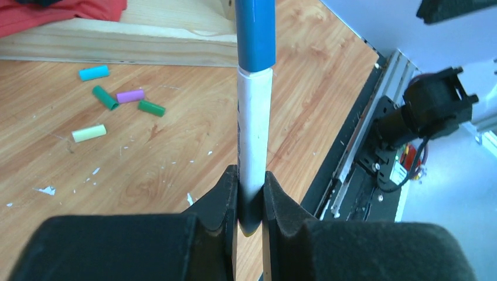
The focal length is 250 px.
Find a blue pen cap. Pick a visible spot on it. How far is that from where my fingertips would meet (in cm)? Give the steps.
Where the fingertips would meet: at (251, 174), depth ≈ 14.9 cm
Blue pen cap: at (261, 14), depth ≈ 7.1 cm
Forward = object depth − fingertip depth = 7.1 − 14.9 = -7.8 cm
Right of the fingertips ≈ 0.3 cm
Down from the fingertips ≈ -5.5 cm
Straight-line distance = √(forward² + right² + down²) = √((-7.8)² + 0.3² + (-5.5)²) = 9.5 cm
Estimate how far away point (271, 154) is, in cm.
35.8
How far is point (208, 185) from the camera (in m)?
0.303
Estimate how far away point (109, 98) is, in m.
0.285
